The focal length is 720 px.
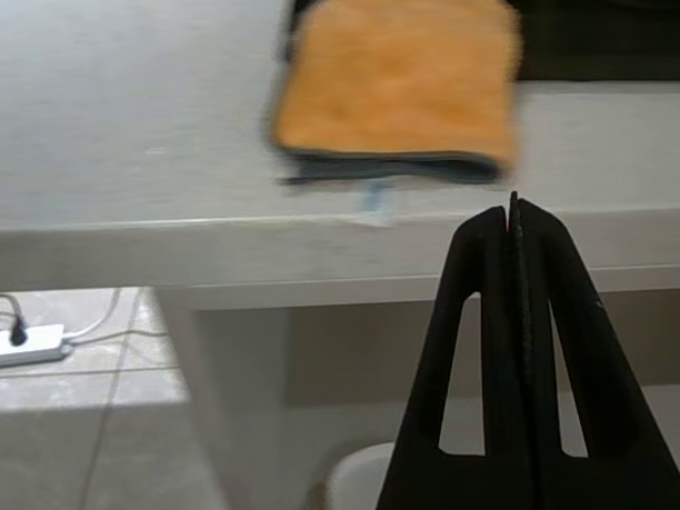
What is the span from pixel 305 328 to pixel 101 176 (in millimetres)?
440

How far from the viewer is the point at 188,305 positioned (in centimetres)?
36.6

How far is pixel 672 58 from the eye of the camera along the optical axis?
0.380 m

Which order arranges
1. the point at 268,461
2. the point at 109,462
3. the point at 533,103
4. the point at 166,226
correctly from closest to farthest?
the point at 166,226 → the point at 533,103 → the point at 268,461 → the point at 109,462

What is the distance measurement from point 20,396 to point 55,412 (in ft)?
0.244

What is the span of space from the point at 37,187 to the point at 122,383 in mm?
1028

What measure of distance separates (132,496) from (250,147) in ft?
3.141

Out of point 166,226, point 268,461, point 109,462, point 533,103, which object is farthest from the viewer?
point 109,462

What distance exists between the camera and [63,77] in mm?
388

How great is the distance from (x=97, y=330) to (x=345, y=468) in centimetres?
87.1

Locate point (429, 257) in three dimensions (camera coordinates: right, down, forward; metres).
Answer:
(0.043, 0.001, 0.342)

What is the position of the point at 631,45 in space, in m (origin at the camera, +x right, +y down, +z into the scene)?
(0.179, -0.129, 0.421)

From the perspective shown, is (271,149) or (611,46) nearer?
(271,149)

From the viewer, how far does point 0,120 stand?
0.365 meters

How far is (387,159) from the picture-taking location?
0.341 meters

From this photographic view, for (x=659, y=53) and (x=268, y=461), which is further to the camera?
(x=268, y=461)

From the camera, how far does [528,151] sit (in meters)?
0.350

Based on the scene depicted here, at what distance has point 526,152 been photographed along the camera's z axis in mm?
349

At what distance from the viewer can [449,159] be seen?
1.113 feet

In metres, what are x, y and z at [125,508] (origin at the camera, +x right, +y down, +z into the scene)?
(-0.320, 0.385, 1.151)

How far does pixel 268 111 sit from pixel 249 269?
0.262 feet

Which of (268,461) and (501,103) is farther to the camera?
(268,461)

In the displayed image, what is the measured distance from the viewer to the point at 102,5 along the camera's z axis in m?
0.436
